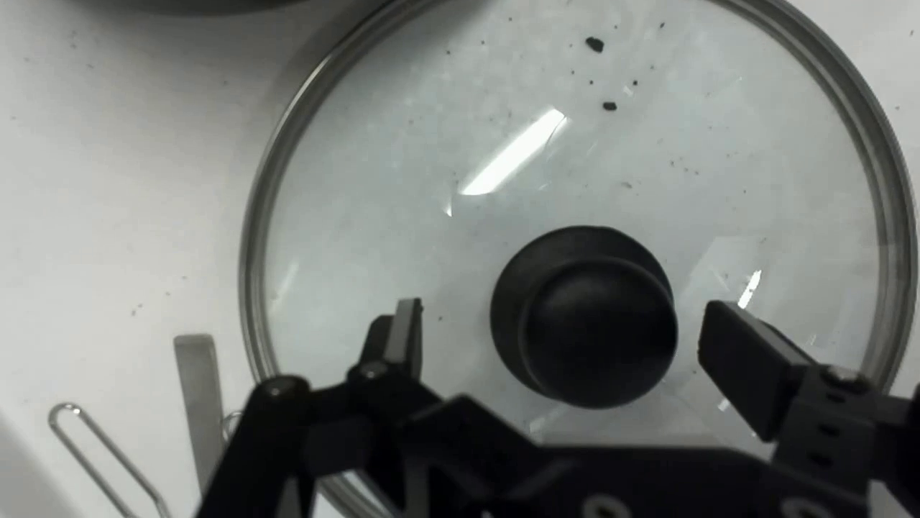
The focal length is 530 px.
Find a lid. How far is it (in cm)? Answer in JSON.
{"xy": [497, 123], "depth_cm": 20.5}
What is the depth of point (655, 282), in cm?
16.8
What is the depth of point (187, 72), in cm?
20.5
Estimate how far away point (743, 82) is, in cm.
19.9
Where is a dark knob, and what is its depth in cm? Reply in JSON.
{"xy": [583, 301], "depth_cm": 16.7}
